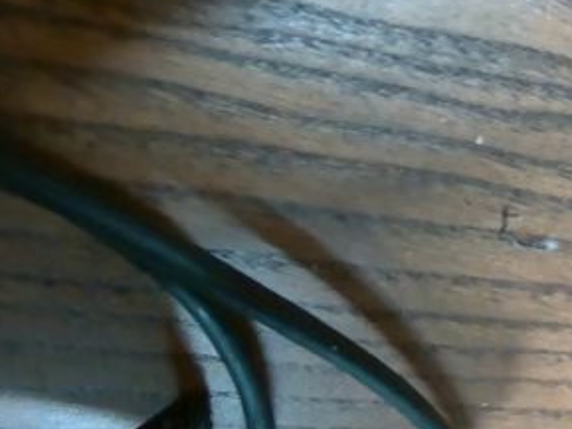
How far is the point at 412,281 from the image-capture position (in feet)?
0.308

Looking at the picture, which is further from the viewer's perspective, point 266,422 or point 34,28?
point 266,422

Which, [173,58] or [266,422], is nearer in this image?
[173,58]

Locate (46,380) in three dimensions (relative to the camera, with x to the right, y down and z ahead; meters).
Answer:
(-0.031, 0.022, 0.093)

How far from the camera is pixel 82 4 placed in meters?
0.071

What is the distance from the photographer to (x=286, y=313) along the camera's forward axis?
0.303 feet

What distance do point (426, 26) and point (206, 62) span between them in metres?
0.026

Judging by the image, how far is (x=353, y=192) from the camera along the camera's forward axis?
0.085m

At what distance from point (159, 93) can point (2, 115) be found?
0.053ft

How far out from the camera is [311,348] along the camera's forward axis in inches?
3.78

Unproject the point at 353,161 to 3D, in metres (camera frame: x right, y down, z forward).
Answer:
(0.009, -0.007, 0.083)

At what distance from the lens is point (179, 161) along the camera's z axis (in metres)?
0.080

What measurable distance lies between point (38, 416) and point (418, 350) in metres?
0.055

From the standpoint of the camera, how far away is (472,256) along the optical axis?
0.093 m

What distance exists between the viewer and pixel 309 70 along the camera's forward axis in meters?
0.077
